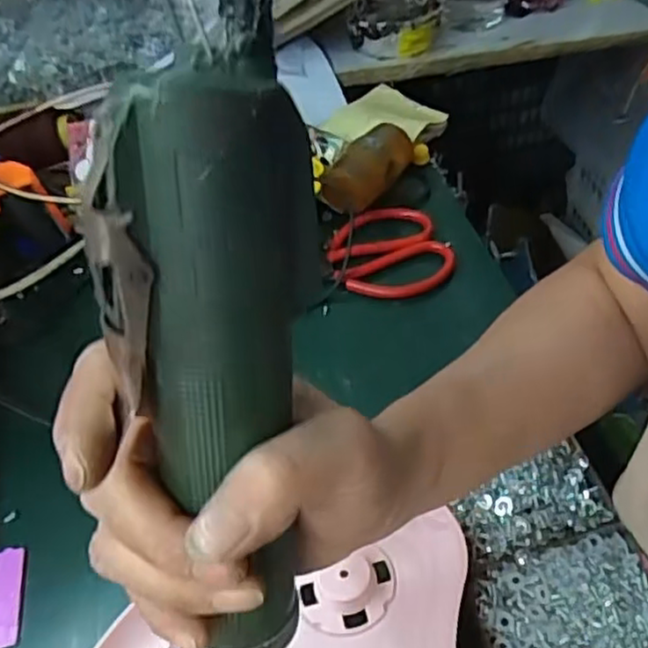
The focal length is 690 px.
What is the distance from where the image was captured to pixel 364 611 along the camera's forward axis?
0.364 m

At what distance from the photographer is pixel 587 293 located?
354mm

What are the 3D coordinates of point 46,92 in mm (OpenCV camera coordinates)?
(-259, -218, 704)

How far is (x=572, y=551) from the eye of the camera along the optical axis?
1.183ft

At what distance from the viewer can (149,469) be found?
0.701ft

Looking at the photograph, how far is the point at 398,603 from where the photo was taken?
36.1 centimetres

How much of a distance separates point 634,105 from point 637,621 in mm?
672

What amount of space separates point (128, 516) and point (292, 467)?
5.0cm

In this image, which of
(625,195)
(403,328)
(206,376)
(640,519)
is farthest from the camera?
(403,328)

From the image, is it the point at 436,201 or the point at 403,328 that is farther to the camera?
the point at 436,201

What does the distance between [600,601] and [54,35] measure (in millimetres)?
700

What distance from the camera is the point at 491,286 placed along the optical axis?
581 mm

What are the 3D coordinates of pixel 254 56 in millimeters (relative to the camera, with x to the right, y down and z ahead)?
(-15, -62, 166)

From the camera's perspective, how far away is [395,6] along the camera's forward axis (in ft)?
2.693

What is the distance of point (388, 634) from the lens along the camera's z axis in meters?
0.355

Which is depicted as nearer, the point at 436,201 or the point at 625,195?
the point at 625,195

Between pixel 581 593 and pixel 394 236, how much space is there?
1.192 ft

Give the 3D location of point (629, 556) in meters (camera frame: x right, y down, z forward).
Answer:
(0.169, 0.129, 0.359)

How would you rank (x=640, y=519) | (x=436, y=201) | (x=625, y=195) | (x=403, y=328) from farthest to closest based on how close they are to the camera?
(x=436, y=201)
(x=403, y=328)
(x=625, y=195)
(x=640, y=519)

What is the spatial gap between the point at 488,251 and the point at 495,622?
0.344 m

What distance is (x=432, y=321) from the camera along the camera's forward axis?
562 mm

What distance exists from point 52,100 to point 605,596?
643 mm
